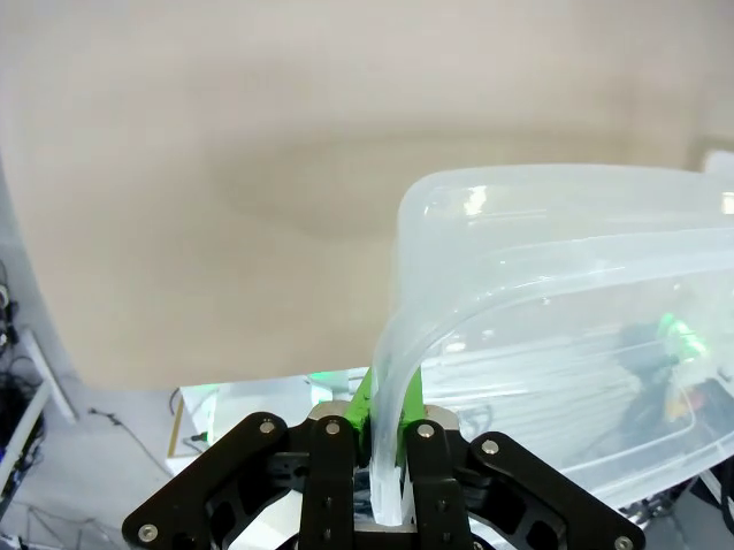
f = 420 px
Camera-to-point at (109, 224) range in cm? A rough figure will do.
28
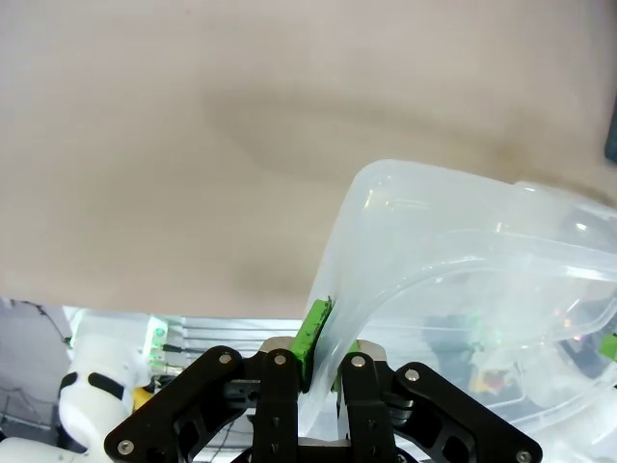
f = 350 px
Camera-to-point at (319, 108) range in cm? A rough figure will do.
31
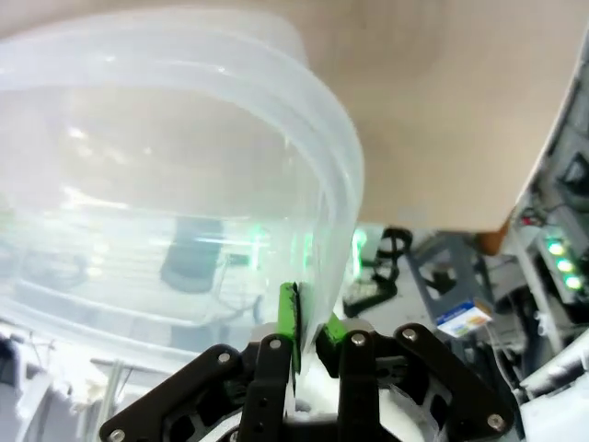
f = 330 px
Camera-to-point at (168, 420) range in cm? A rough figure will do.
8
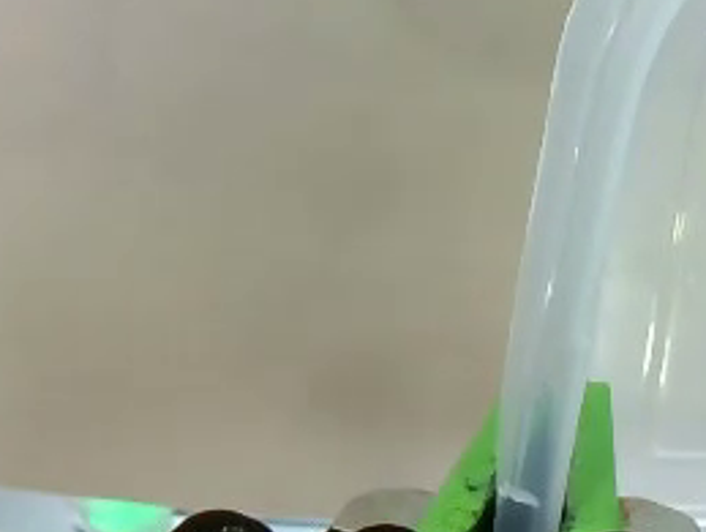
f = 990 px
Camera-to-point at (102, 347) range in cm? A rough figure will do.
37
